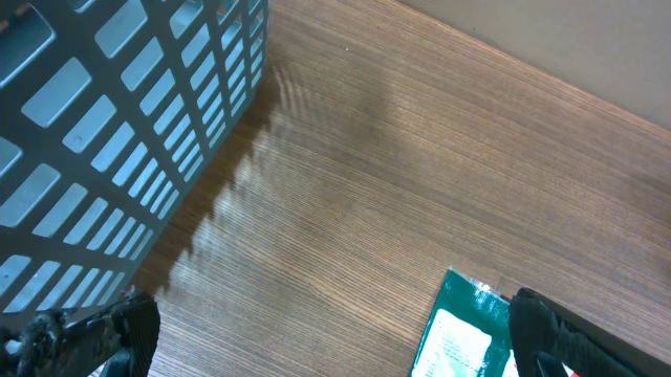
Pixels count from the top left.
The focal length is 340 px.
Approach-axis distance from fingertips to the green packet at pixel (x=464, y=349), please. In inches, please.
5.4 inches more.

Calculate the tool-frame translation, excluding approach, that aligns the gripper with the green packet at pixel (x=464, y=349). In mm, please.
It's 114 millimeters right and 188 millimeters down in the gripper's frame.

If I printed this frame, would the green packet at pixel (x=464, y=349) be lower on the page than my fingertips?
Yes.

